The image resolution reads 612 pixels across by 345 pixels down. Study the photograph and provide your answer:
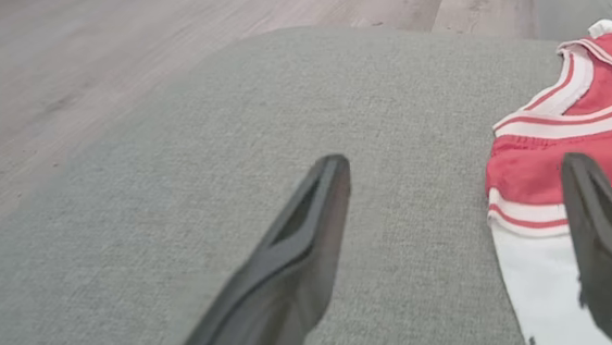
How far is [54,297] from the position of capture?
0.821ft

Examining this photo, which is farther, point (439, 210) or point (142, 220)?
point (142, 220)

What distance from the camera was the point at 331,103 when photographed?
0.338m

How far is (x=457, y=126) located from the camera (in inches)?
11.63

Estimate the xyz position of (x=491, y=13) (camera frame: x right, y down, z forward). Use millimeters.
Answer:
(512, -448, 1406)

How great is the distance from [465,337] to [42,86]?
1224 millimetres

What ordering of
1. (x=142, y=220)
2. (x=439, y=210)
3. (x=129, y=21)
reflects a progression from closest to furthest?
(x=439, y=210), (x=142, y=220), (x=129, y=21)

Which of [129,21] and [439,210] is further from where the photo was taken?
[129,21]

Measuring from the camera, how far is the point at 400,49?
402mm

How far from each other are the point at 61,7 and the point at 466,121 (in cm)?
157.7

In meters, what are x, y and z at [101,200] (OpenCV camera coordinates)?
(-0.097, 0.013, 0.299)

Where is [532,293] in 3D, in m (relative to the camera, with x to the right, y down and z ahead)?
(0.085, 0.047, 0.193)

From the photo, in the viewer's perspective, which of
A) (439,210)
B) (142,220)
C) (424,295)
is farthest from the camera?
(142,220)

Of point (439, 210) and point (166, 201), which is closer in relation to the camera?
point (439, 210)

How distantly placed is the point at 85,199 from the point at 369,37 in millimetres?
242

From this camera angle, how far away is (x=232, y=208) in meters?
0.270

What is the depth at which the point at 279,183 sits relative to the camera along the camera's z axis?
0.915 feet

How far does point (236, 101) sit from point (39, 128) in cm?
85.5

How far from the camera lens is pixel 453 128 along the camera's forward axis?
0.964ft

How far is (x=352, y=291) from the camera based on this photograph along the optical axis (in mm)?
216

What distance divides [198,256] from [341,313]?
0.073 m

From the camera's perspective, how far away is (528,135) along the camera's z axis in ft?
0.860

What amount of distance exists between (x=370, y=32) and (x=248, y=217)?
25.0 cm
